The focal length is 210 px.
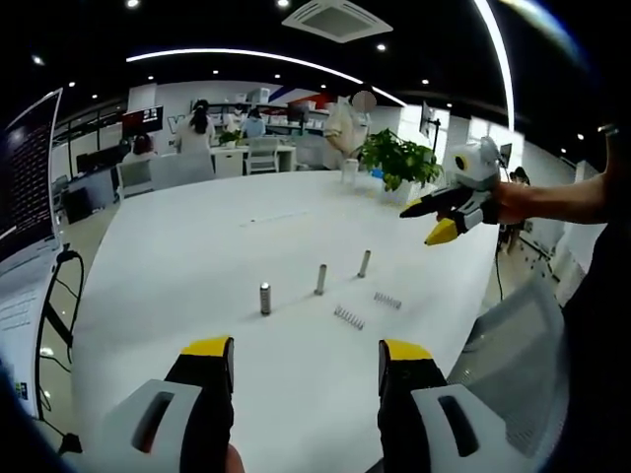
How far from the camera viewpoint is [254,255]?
0.44 metres

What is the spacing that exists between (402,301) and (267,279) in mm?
257

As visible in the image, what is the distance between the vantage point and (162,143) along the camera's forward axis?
3.88 meters

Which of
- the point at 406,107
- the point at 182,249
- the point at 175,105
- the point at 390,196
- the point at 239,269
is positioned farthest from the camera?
the point at 406,107

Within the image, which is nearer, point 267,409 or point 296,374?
point 267,409

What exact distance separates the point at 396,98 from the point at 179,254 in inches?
262.18

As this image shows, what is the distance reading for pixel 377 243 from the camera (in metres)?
0.54

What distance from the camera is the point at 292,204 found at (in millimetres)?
744

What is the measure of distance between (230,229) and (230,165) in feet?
8.42

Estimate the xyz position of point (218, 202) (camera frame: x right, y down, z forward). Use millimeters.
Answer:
(-342, -161, 711)

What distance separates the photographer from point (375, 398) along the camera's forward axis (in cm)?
19.5

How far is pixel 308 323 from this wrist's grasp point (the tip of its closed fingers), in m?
0.19

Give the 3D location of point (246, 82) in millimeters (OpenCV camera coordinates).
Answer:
(-1717, -4420, 4160)

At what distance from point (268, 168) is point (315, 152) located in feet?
2.59

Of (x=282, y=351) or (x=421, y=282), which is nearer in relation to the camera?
(x=282, y=351)

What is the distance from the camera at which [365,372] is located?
0.23 m

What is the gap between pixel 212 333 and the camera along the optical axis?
0.26m

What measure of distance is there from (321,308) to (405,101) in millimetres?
6859

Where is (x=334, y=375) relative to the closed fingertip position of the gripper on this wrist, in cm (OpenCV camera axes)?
(2.7, 10.6, 10.9)

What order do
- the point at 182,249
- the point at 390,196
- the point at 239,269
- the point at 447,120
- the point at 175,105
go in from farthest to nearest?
the point at 447,120
the point at 175,105
the point at 390,196
the point at 182,249
the point at 239,269

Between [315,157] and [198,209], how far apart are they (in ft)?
7.73

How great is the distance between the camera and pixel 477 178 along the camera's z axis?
8.52 inches

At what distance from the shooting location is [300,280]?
0.39 meters

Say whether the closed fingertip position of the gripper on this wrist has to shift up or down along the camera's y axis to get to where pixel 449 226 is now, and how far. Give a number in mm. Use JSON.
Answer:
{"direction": "up", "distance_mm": 84}

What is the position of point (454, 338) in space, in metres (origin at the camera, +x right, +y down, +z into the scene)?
(0.248, 0.161, 0.271)

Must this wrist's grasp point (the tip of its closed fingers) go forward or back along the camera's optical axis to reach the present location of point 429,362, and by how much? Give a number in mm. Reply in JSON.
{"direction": "back", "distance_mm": 42}
